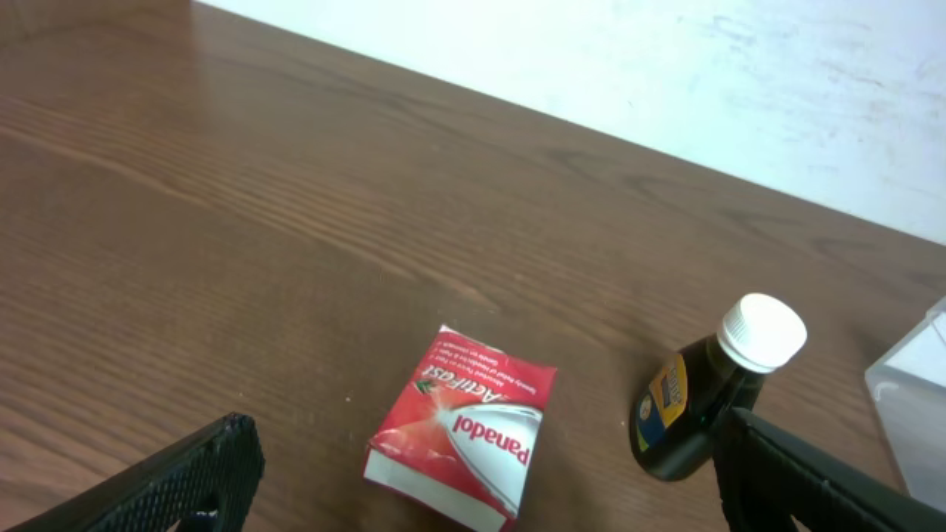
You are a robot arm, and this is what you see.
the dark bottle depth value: 22.4 cm
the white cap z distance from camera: 20.3 cm
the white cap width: 3.0 cm
